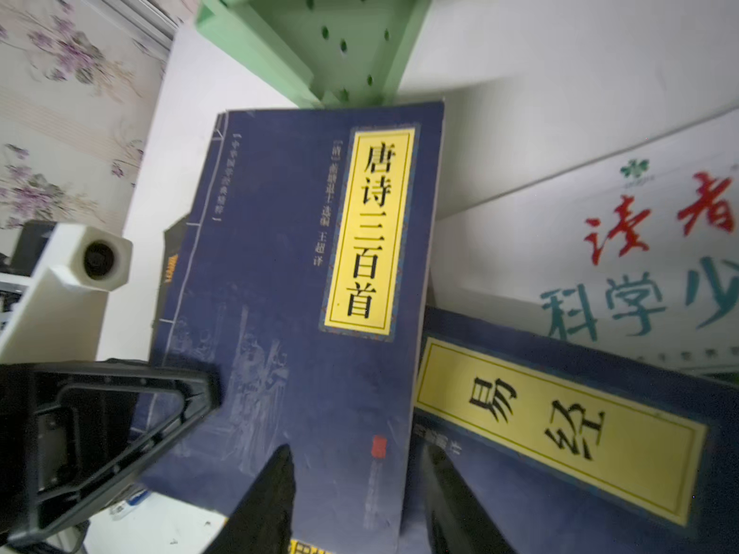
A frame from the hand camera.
For the fingers to line up with the cover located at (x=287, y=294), the hand should shift 3.0 centimeters to the left.
The approach-axis offset between the TCP and the cover is 7.3 centimeters.
